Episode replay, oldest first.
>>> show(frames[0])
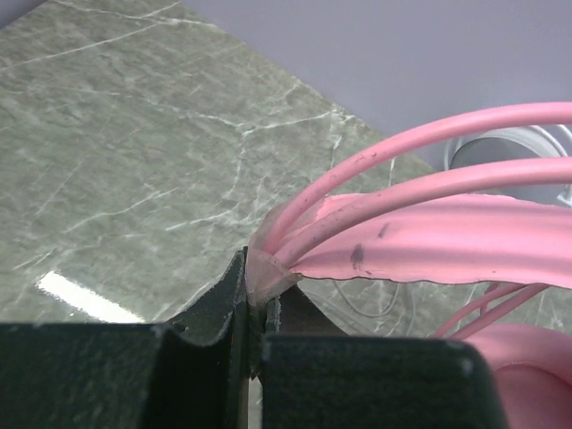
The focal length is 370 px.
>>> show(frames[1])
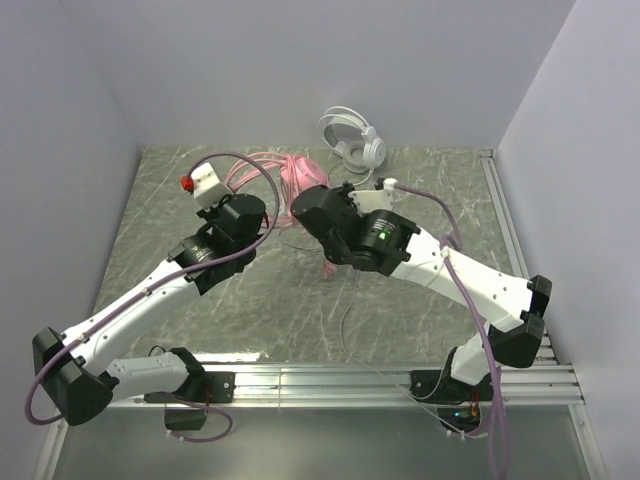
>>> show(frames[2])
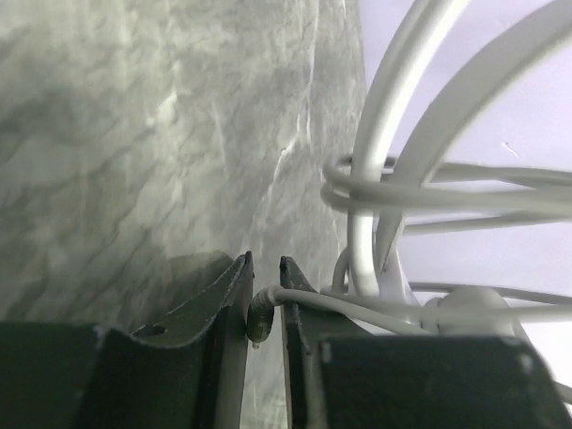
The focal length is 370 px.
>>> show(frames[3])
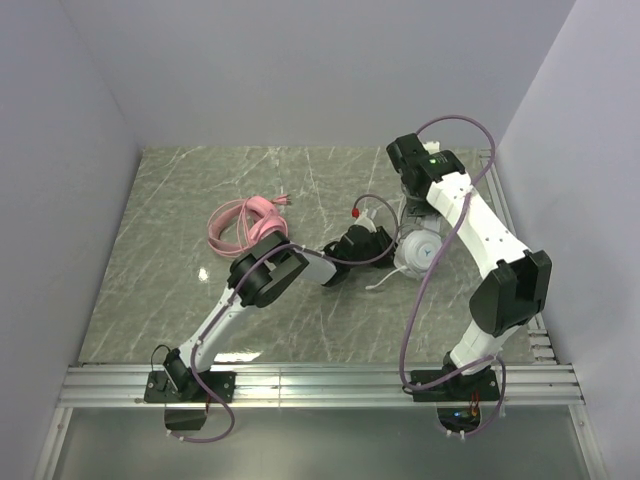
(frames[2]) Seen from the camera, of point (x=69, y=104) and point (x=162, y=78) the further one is point (x=162, y=78).
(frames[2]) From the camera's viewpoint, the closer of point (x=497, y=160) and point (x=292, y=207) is point (x=292, y=207).
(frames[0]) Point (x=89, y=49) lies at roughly 0.484 m from the camera.
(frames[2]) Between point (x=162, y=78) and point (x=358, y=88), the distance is 0.262 m.
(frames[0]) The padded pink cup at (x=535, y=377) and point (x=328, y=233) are 0.155 m apart.
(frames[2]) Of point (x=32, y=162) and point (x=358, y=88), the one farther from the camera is point (x=358, y=88).
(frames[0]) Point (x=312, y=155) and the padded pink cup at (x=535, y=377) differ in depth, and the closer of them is the padded pink cup at (x=535, y=377).
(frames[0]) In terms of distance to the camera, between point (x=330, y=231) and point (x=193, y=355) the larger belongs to point (x=330, y=231).
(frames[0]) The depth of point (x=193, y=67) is 0.535 m.
